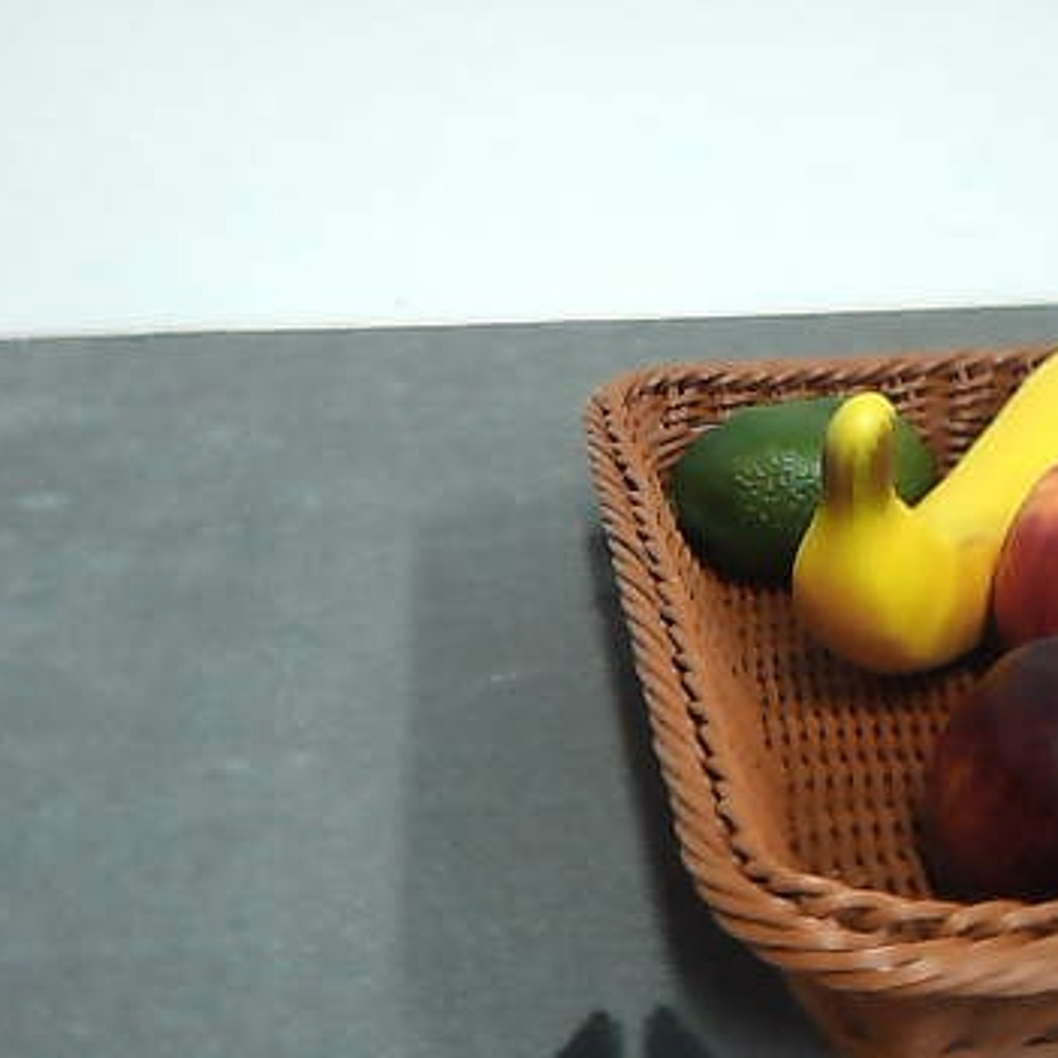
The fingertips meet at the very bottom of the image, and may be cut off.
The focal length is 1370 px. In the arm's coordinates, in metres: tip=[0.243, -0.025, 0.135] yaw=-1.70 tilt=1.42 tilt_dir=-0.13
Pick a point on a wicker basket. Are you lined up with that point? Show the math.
Wicker basket: pixel (749, 785)
Spot straight below the gripper: below the picture
Gap right in the picture: about 0.022 m
Gap up in the picture: about 0.137 m
Picture right, in the arm's axes = (cos(yaw), sin(yaw)) = (cos(-1.70), sin(-1.70)) = (-0.129, -0.992)
Picture up, in the arm's axes = (-sin(yaw), cos(yaw)) = (0.992, -0.129)
Move = gap right * picture right + gap up * picture up = 0.022 * (-0.129, -0.992) + 0.137 * (0.992, -0.129) = (0.133, -0.039) m
New position = tip + move = (0.243, -0.025) + (0.133, -0.039) = (0.376, -0.064) m
Distance to move = sqrt(0.133^2 + (-0.039)^2) = 0.139 m
Lined up (within 0.02 m)? 0.139 >= 0.02, so no
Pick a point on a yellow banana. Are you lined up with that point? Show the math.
Yellow banana: pixel (975, 492)
Spot straight below the gripper: below the picture
Gap right in the picture: about 0.093 m
Gap up in the picture: about 0.265 m
Picture right, in the arm's axes = (cos(yaw), sin(yaw)) = (cos(-1.70), sin(-1.70)) = (-0.129, -0.992)
Picture up, in the arm's axes = (-sin(yaw), cos(yaw)) = (0.992, -0.129)
Move = gap right * picture right + gap up * picture up = 0.093 * (-0.129, -0.992) + 0.265 * (0.992, -0.129) = (0.251, -0.126) m
New position = tip + move = (0.243, -0.025) + (0.251, -0.126) = (0.494, -0.151) m
Distance to move = sqrt(0.251^2 + (-0.126)^2) = 0.281 m
Lined up (within 0.02 m)? 0.281 >= 0.02, so no
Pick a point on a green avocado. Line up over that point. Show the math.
Green avocado: pixel (767, 480)
Spot straight below the gripper: below the picture
Gap right in the picture: about 0.039 m
Gap up in the picture: about 0.302 m
Picture right, in the arm's axes = (cos(yaw), sin(yaw)) = (cos(-1.70), sin(-1.70)) = (-0.129, -0.992)
Picture up, in the arm's axes = (-sin(yaw), cos(yaw)) = (0.992, -0.129)
Move = gap right * picture right + gap up * picture up = 0.039 * (-0.129, -0.992) + 0.302 * (0.992, -0.129) = (0.295, -0.078) m
New position = tip + move = (0.243, -0.025) + (0.295, -0.078) = (0.538, -0.103) m
Distance to move = sqrt(0.295^2 + (-0.078)^2) = 0.305 m
Lined up already (within 0.02 m)? 0.305 >= 0.02, so no
